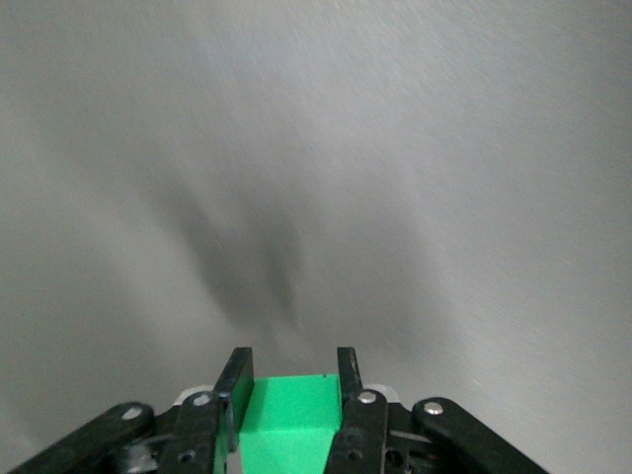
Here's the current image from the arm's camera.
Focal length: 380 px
Give me the depth of the green cube at (290,422). In mm, please. Just the number.
=> 122
Give me the depth of the surface at (549,234). In mm, please. Just the number.
=> 178
Give me the depth of the surface at (135,122). In mm, please. Just the number.
=> 182
Give me the depth of the surface at (22,316). In mm, please. Just the number.
=> 214
